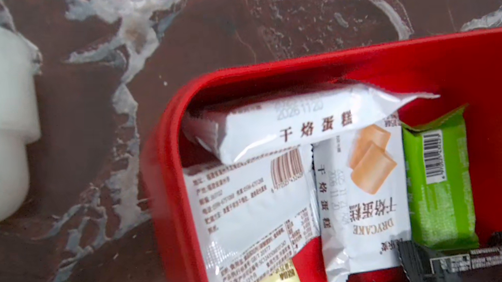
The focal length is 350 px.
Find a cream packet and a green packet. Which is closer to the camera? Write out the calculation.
Cream packet: pixel (244, 128), depth ≈ 10.6 cm
Green packet: pixel (435, 149), depth ≈ 18.4 cm
Compare the depths: 10.6 < 18.4
Answer: cream packet
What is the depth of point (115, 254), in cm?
14.2
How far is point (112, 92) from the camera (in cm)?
14.4
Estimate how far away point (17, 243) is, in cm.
12.9
